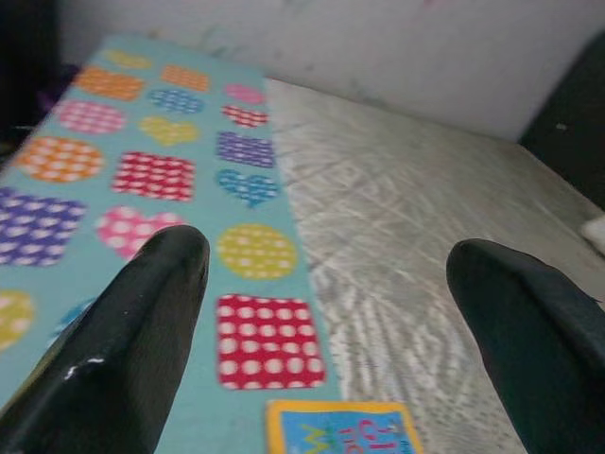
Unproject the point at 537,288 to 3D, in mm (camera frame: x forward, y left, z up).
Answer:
(71, -43, -12)

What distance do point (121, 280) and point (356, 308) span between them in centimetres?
55.4

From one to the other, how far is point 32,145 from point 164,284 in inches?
29.03

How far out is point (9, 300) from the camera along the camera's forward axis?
43.5 centimetres

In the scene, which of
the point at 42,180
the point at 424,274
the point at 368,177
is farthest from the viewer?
the point at 368,177

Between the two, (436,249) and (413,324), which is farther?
(436,249)

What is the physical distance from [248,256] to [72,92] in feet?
1.84

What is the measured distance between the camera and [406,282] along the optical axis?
2.269 ft

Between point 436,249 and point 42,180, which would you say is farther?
point 436,249

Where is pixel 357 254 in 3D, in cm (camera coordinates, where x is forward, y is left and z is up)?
(71.1, -9.6, -5.4)

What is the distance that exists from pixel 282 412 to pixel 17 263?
371mm

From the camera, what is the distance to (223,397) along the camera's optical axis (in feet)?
1.38

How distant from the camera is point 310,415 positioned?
17.08 inches

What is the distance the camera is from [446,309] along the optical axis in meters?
0.67

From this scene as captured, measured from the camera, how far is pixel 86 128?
73.5 cm

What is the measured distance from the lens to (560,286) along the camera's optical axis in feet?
0.23

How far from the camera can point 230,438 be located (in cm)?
38.9

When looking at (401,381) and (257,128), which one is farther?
(257,128)

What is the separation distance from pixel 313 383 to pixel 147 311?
1.461 feet

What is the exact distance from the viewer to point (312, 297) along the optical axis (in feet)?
1.93

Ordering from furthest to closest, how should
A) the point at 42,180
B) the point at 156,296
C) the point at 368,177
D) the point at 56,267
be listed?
the point at 368,177, the point at 42,180, the point at 56,267, the point at 156,296

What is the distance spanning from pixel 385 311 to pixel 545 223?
0.78m

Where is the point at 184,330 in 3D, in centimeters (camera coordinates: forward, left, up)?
(8.5, 2.7, -2.3)
